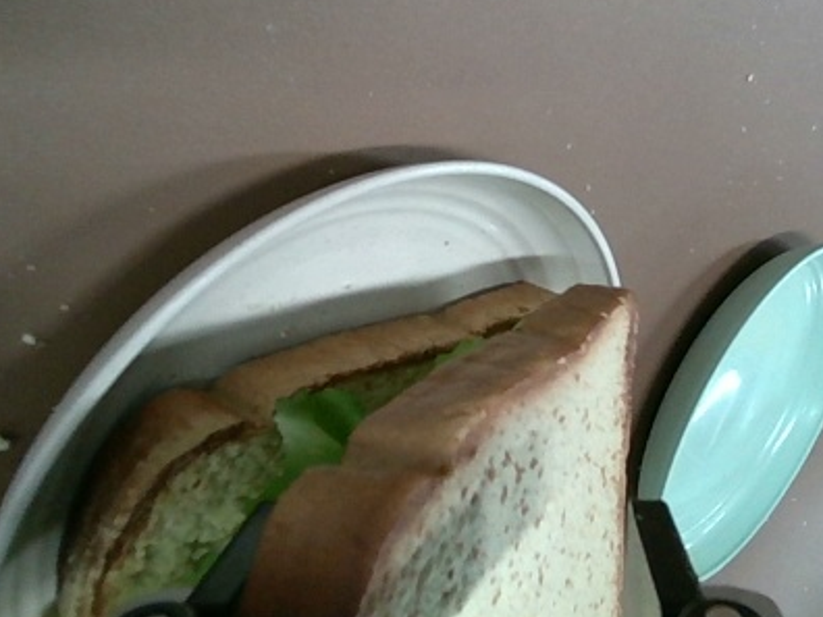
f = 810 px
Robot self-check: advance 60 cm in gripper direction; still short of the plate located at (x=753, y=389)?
No
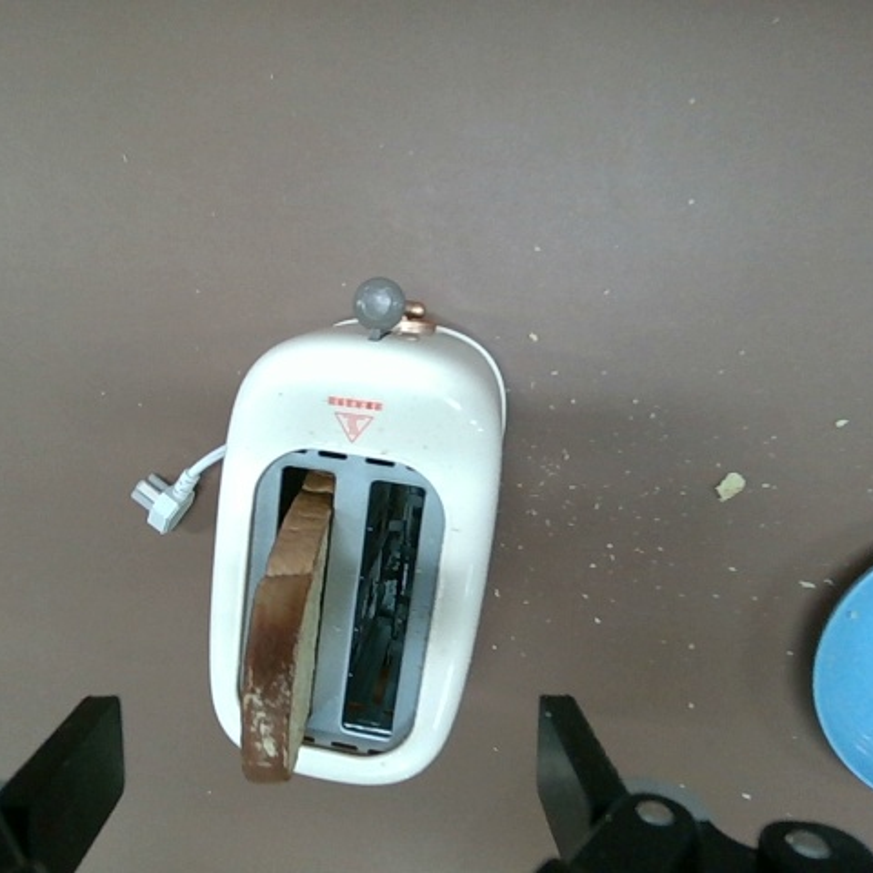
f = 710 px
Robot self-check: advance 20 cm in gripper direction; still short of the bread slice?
No
